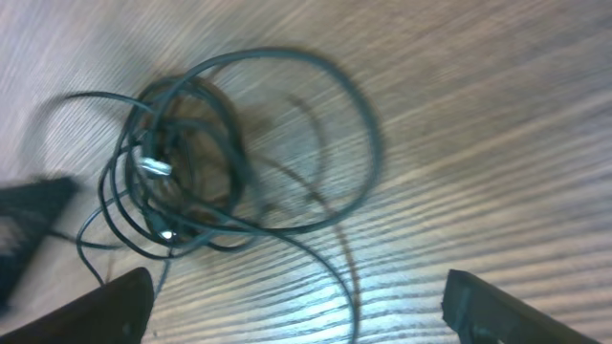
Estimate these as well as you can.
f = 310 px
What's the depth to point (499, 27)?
117 millimeters

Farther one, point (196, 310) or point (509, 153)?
point (196, 310)

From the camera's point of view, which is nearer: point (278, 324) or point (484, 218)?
point (484, 218)

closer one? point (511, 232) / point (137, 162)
point (511, 232)

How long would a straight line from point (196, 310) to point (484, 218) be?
220 millimeters

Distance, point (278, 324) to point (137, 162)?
152 millimeters

